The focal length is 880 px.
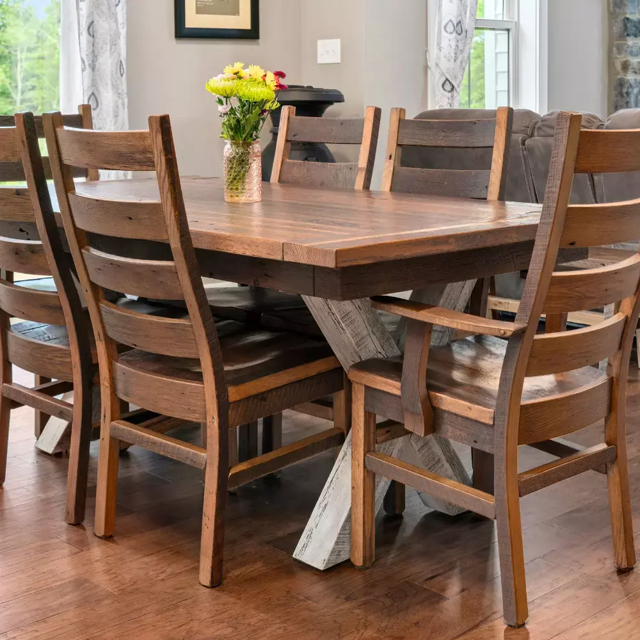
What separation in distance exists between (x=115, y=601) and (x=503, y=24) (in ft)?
17.3

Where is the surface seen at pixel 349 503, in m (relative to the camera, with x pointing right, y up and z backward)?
(0.07, -0.41, -1.98)

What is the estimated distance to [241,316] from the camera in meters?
2.44

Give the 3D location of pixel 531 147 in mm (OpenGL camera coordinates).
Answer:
(865, 705, -3607)

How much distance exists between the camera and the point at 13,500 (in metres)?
2.32

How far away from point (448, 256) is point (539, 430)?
1.25 ft

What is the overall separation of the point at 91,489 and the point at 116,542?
37 cm

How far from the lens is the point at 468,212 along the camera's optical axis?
6.87 ft

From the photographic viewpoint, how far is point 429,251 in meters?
1.65

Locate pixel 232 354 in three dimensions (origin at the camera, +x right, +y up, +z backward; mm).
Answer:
(-201, -78, -2018)

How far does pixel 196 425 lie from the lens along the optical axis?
2.91m

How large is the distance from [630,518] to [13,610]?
1.31 metres

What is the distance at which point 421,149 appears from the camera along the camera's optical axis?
13.3ft

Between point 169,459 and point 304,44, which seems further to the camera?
point 304,44

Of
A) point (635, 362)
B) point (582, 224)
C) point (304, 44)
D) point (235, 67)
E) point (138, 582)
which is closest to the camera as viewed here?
point (582, 224)

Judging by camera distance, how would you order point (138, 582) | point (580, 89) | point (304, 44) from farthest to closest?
1. point (580, 89)
2. point (304, 44)
3. point (138, 582)

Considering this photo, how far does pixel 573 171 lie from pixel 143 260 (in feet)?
2.96

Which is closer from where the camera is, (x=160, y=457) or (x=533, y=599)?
(x=533, y=599)

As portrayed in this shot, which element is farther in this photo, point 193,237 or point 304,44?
point 304,44

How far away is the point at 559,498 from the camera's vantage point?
2312mm

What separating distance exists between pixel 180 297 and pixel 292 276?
253 mm

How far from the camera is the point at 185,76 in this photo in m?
5.10

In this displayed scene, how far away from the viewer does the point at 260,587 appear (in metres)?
1.85
